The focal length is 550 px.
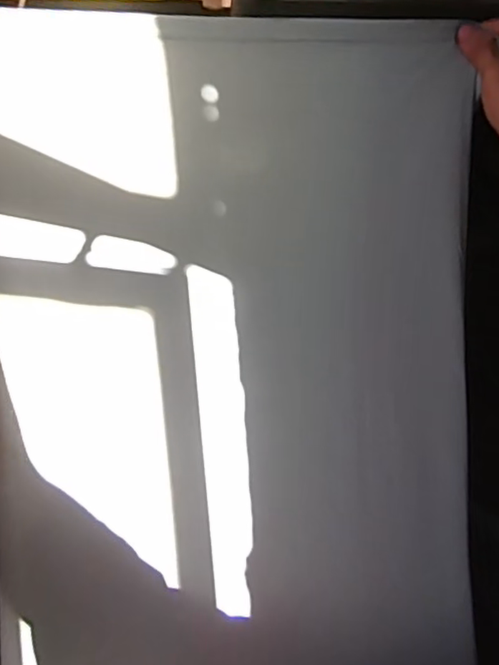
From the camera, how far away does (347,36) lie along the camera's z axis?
47.6 cm

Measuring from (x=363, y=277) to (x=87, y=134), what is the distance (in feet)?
0.89

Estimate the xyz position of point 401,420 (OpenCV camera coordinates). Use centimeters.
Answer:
(13.9, 8.0, 50.4)

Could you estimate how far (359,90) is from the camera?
1.583 ft

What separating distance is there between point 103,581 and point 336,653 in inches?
8.30

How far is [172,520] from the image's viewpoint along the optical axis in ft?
1.60

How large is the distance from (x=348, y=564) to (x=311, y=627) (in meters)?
0.06

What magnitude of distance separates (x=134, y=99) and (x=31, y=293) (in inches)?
7.35

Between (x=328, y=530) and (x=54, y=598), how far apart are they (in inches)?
9.47

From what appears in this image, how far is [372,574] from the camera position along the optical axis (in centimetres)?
49.8

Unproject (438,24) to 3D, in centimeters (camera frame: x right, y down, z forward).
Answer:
(16.7, -27.1, 47.5)

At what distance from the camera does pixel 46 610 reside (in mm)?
479

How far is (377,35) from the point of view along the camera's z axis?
476mm

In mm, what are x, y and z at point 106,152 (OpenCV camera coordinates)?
(-122, -154, 471)

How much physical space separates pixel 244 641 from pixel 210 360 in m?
0.24

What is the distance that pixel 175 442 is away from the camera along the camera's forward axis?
1.593ft

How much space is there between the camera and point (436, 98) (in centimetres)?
48.5

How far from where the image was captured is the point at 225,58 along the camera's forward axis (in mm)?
467
